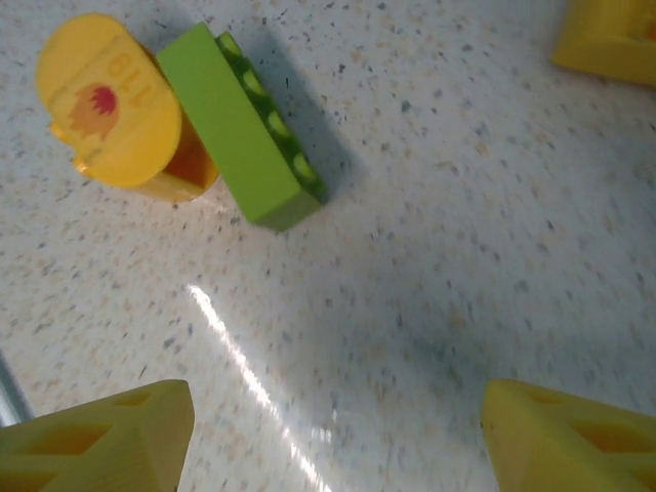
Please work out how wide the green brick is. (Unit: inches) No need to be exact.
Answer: 1 inch
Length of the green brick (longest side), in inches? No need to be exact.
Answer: 3 inches
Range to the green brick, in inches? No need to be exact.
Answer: 5 inches
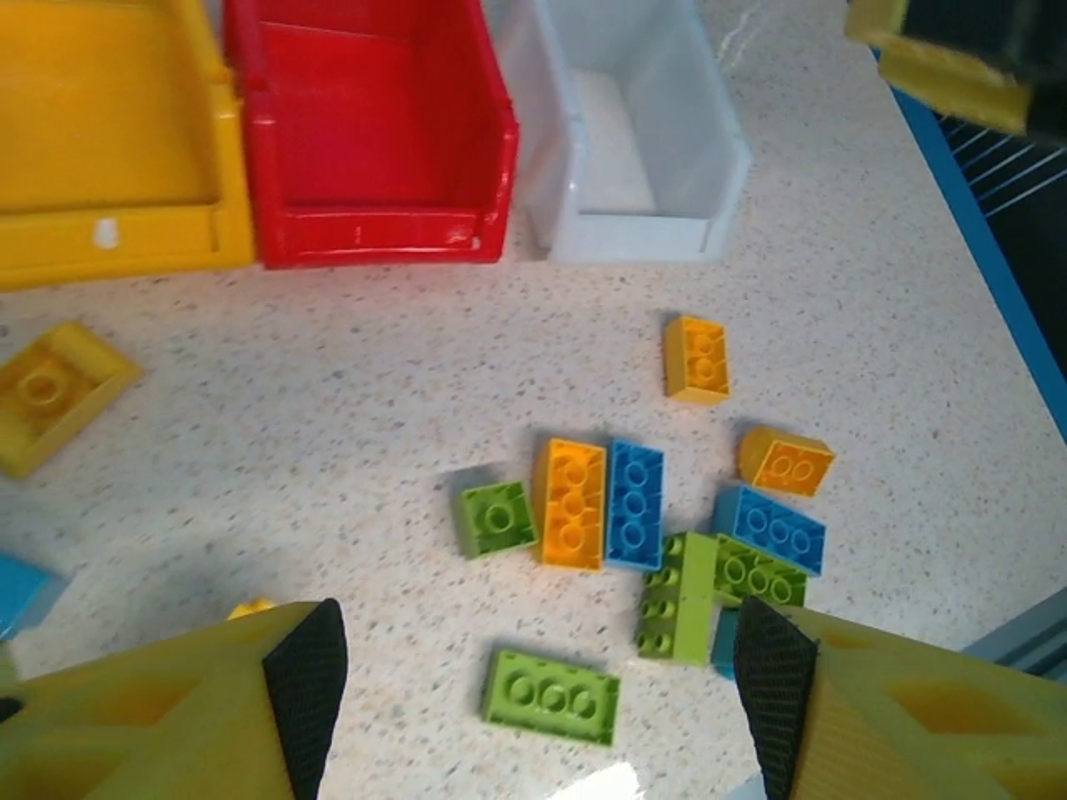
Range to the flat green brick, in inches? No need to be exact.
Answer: 12 inches
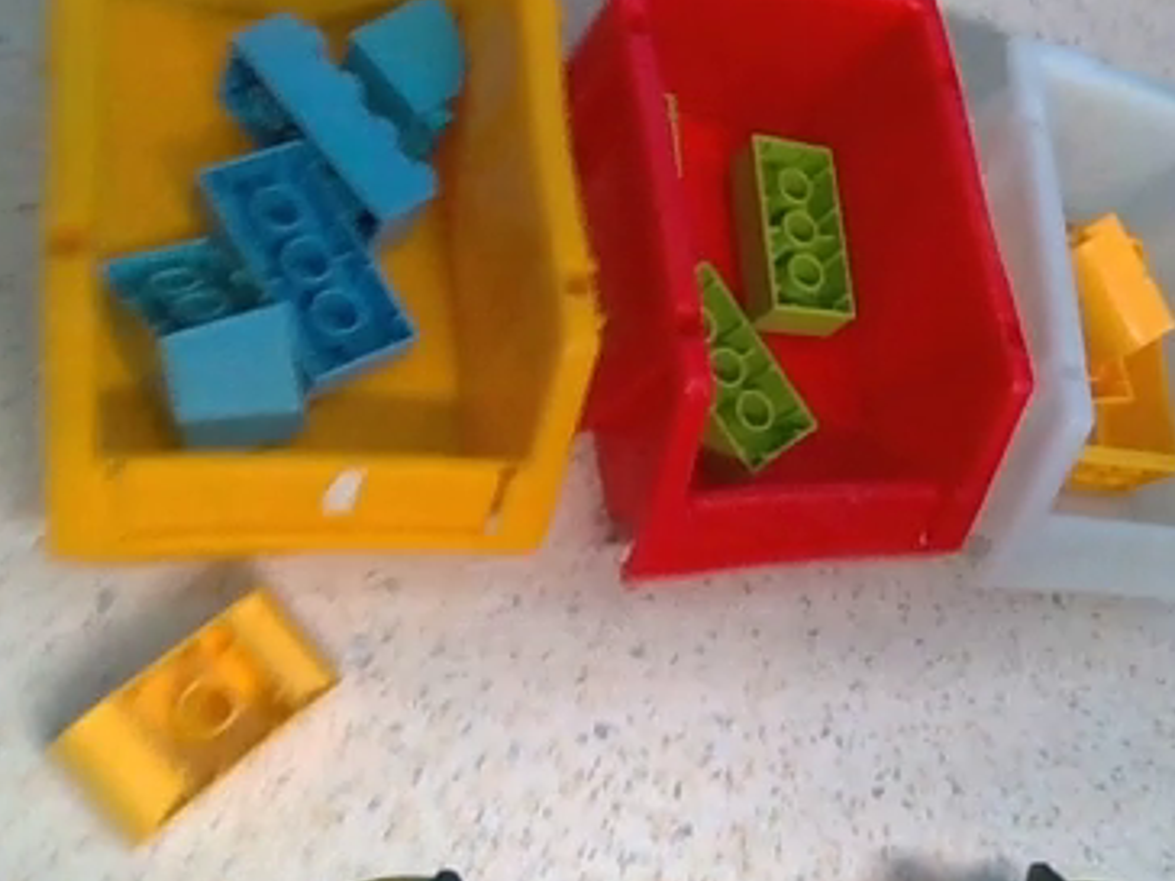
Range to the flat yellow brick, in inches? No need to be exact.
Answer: 12 inches
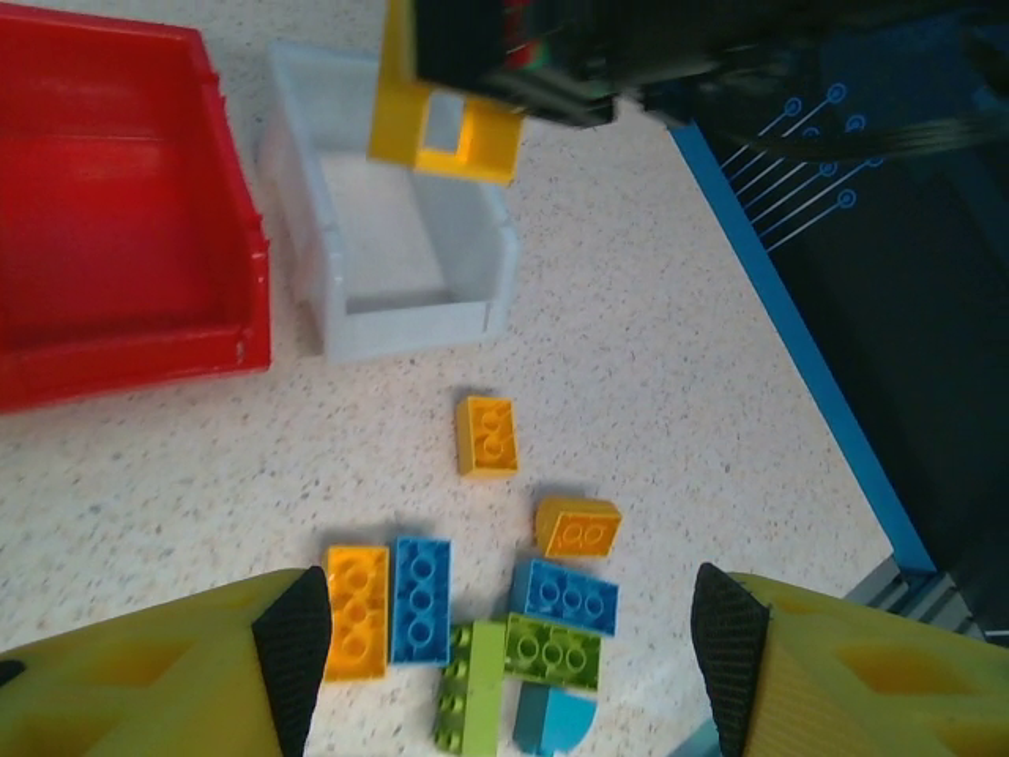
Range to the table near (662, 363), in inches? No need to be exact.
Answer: 20 inches
